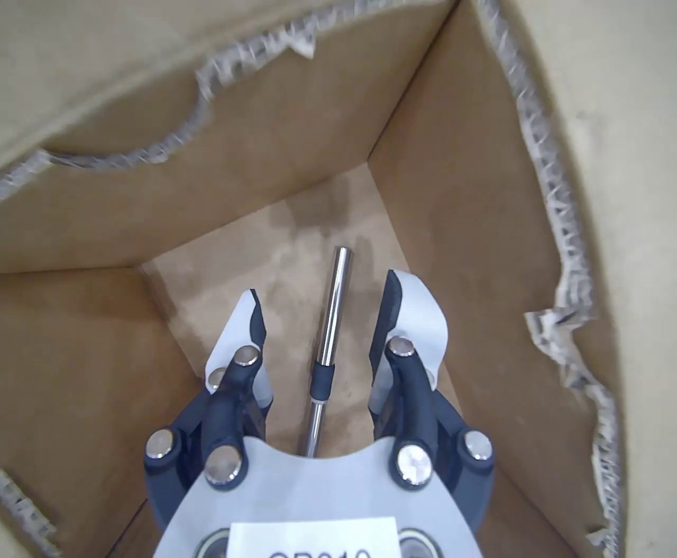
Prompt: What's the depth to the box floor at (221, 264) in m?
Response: 0.225 m.

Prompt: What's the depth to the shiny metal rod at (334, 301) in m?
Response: 0.218 m.

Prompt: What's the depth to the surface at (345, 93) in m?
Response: 0.108 m.

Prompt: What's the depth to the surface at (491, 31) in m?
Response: 0.073 m.

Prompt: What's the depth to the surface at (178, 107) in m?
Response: 0.079 m.

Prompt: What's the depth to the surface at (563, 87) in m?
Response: 0.070 m.

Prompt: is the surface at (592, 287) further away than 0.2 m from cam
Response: No.

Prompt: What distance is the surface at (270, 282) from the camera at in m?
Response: 0.230 m.

